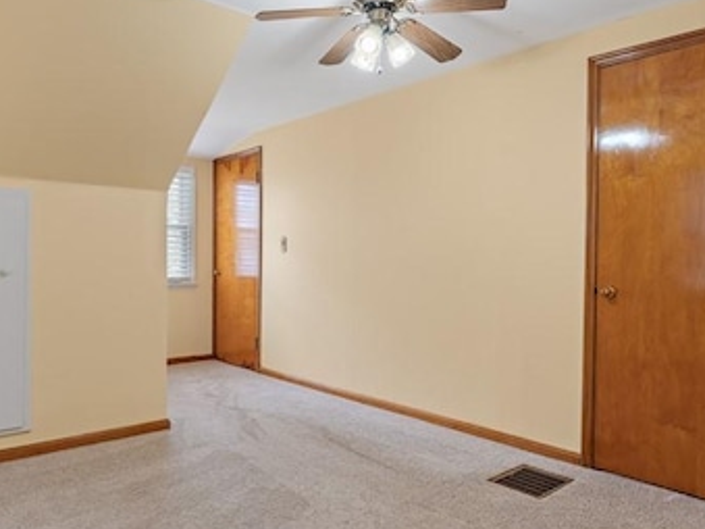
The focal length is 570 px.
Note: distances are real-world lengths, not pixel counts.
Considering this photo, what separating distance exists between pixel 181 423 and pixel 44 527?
1.49 metres

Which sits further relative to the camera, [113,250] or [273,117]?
[273,117]

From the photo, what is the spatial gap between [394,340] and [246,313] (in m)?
1.91

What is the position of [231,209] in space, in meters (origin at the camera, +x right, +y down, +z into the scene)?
(-1.25, -0.56, 5.70)

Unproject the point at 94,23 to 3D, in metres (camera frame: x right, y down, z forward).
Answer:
(-1.16, -1.08, 2.44)

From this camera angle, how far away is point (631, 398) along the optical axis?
10.1ft

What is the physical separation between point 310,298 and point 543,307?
2.04 meters

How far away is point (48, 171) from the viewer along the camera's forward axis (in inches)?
119

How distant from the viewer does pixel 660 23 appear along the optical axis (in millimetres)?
2969

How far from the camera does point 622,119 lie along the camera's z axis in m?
3.09

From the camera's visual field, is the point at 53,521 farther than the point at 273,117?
No

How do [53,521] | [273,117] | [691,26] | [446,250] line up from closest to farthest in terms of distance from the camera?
1. [53,521]
2. [691,26]
3. [446,250]
4. [273,117]

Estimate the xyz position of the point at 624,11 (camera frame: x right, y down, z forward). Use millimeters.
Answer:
(1298, -1231, 2992)

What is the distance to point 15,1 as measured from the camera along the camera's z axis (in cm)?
220

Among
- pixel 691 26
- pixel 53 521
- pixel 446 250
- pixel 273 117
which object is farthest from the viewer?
pixel 273 117

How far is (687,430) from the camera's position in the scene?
2904 millimetres

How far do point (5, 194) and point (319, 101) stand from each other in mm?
2364

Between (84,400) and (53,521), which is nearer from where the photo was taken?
(53,521)

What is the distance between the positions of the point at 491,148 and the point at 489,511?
2055mm

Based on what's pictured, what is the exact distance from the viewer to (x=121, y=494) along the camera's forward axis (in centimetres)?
254

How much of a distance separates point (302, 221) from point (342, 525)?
296 centimetres

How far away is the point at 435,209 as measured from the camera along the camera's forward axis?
12.9 feet

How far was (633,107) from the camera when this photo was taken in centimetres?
306
